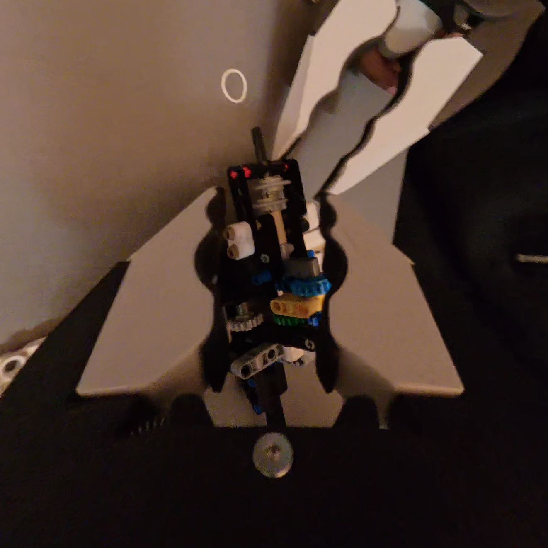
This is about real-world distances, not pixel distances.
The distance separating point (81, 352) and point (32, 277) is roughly 6.5 centimeters.
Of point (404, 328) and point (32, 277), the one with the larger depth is point (32, 277).
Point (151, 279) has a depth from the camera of 8.9 centimeters.
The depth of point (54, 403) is 6.5 centimeters.
